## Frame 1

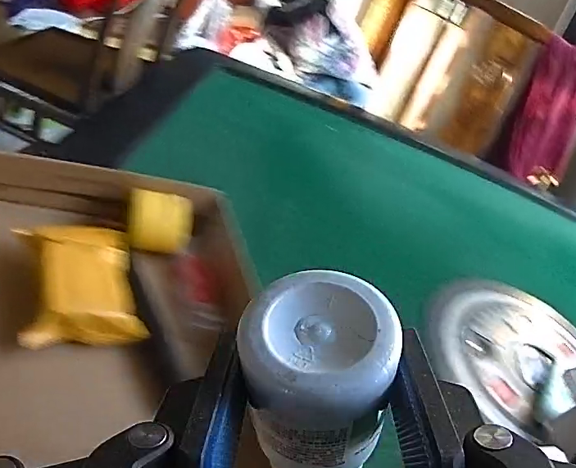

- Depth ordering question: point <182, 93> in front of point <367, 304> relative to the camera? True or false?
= false
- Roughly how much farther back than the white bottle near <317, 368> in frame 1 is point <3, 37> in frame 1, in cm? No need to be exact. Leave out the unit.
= 177
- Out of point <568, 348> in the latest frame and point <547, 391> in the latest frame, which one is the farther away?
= point <568, 348> in the latest frame
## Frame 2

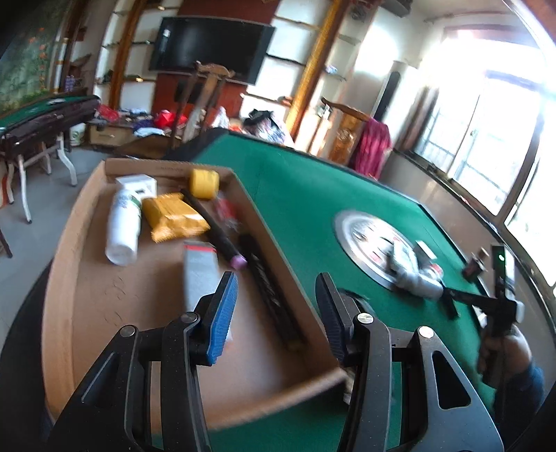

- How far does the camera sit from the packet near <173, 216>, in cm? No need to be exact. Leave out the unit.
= 19
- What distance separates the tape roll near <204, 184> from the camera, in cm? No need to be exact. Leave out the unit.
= 27
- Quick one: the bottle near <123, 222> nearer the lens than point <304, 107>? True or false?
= true
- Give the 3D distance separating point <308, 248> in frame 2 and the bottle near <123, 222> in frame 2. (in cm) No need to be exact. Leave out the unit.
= 23
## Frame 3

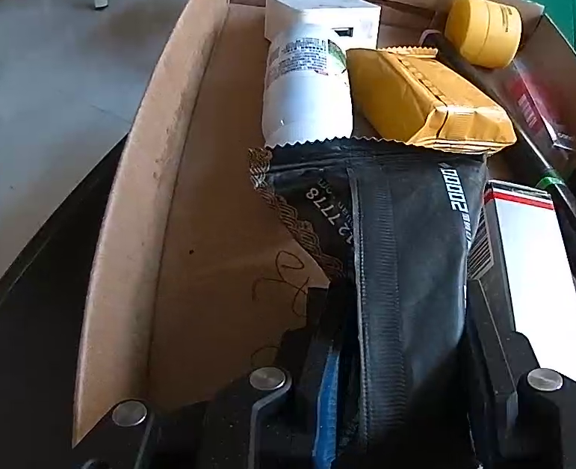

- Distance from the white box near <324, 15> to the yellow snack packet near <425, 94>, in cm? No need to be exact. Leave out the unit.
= 6
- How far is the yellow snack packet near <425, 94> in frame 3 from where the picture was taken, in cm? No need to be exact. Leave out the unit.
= 16
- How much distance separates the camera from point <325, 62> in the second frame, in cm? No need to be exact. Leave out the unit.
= 162
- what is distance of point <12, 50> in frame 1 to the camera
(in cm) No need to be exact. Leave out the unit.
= 111
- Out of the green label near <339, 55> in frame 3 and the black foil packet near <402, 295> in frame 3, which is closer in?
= black foil packet
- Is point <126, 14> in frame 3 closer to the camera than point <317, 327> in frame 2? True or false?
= false
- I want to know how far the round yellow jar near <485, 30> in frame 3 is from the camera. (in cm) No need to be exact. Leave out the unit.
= 21
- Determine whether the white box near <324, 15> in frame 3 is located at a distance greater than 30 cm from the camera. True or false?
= false
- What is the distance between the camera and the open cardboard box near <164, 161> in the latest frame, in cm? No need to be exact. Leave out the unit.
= 16
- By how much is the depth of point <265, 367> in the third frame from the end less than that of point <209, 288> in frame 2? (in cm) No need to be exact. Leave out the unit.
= 5
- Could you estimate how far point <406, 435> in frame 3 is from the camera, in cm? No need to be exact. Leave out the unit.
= 9
